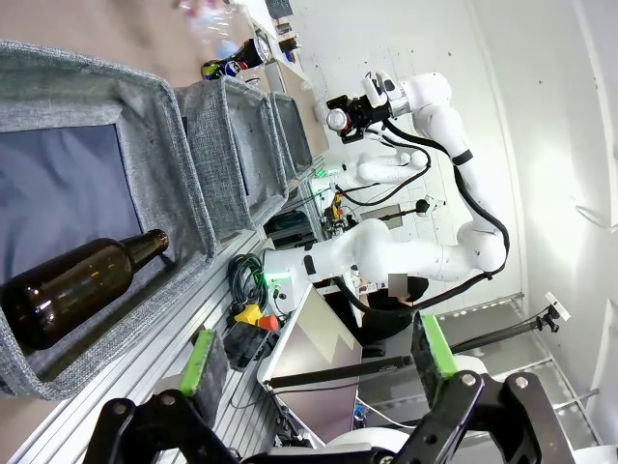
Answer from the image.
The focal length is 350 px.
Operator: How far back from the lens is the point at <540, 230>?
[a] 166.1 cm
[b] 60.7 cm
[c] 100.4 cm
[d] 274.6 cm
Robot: d
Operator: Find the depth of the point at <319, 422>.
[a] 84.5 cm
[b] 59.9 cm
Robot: a
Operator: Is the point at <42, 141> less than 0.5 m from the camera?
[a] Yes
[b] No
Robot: a
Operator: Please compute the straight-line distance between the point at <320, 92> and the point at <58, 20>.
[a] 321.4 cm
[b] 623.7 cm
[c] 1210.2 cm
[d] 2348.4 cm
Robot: a
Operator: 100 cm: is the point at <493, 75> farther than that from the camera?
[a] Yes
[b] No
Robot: a
